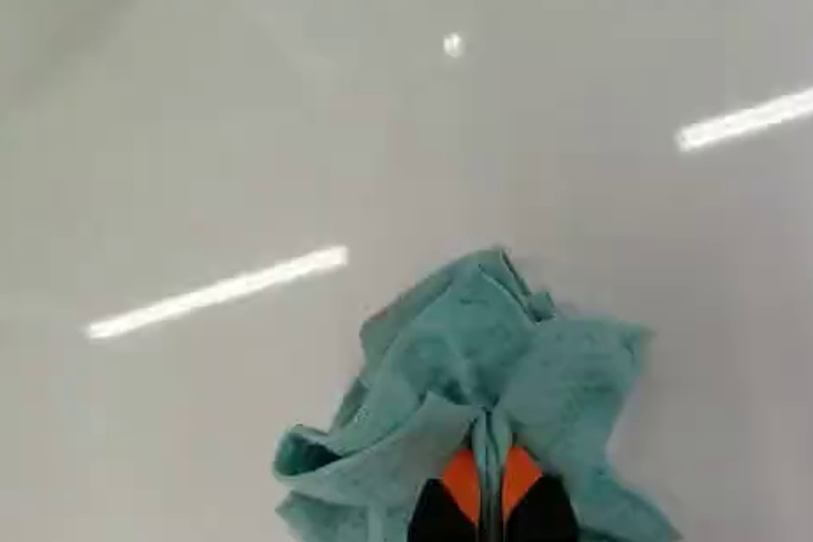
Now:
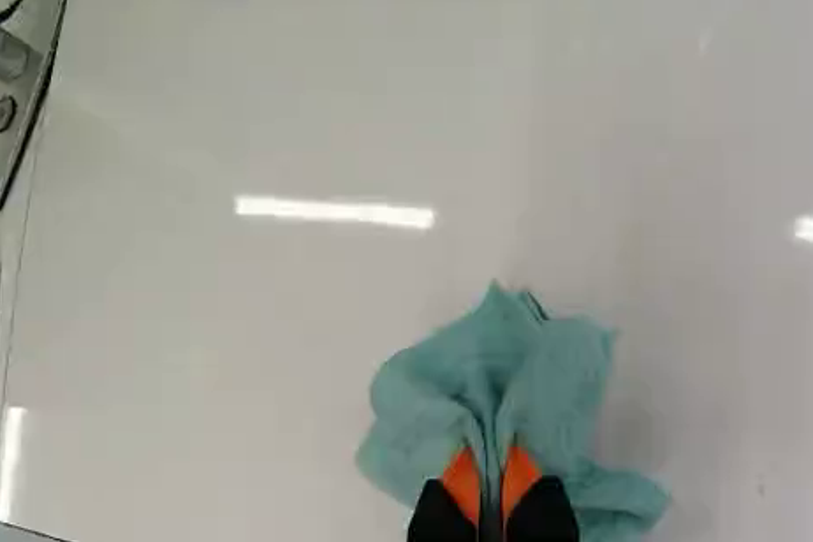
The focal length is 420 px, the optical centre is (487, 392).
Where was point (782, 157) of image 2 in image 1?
[306, 143]
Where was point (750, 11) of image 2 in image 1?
[242, 17]
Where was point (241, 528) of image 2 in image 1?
out of view
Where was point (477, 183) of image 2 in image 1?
[86, 266]
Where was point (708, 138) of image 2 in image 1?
[244, 150]
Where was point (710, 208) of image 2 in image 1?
[266, 215]
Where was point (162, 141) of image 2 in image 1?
out of view
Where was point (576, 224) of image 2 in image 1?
[169, 272]
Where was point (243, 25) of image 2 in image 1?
out of view
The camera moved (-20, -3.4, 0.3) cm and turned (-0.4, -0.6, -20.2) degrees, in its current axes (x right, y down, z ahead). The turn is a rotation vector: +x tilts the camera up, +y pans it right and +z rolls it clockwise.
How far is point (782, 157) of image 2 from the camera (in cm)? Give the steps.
Match in image 1: (306, 143)
Lens distortion: small
Without the rotation = (306, 143) rotated by (0.4, 0.6, 20.2) degrees = (408, 93)
Parallax in x = 408 − 782 = -374 px
Pixels from centre = 408 − 487 = -79 px
Depth = (focal length × move right − pixels from centre × move ahead) ÷ parallax = (420 × (-20) − (-79) × 0.3) ÷ (-374) = (-8400 − (-23.7)) ÷ (-374) = -8376.3 ÷ (-374) = 22.4 cm
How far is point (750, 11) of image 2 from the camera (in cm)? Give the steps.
Match in image 1: (242, 17)
Lens distortion: too large to triangulate
Estimated depth ≈ 22.6 cm
